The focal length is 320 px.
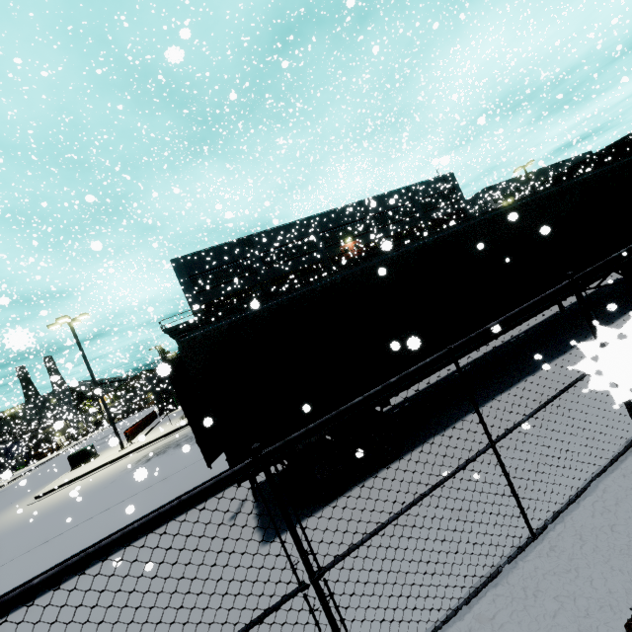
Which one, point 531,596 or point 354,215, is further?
point 354,215

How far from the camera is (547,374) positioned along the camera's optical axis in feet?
23.6

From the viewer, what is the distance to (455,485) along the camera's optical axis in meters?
4.84

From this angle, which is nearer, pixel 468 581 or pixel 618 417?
pixel 468 581

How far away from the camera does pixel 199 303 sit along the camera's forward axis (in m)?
33.7

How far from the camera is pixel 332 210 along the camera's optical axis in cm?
3997

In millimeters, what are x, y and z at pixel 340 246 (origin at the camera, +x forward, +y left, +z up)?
(39500, -3024, 8702)

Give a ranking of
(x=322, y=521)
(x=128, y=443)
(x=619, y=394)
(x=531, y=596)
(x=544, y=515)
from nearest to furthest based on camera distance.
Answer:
(x=619, y=394), (x=531, y=596), (x=544, y=515), (x=322, y=521), (x=128, y=443)

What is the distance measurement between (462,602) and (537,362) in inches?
273

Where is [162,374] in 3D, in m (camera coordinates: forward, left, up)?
(2.97, 1.45, -0.55)

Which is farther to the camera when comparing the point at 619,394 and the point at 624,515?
the point at 624,515

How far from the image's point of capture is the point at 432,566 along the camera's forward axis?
3.35 meters

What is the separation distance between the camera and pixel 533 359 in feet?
27.3

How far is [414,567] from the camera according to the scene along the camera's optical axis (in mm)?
3438

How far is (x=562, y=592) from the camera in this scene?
8.21ft

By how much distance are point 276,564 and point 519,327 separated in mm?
11181

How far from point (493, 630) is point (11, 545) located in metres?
16.7

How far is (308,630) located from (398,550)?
129cm

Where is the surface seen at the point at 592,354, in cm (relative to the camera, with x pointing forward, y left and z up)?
(56, -49, -7)

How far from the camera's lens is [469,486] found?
455 cm

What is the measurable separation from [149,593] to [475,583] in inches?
224

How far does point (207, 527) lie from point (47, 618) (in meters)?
3.24

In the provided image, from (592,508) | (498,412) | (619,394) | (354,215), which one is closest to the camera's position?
(619,394)
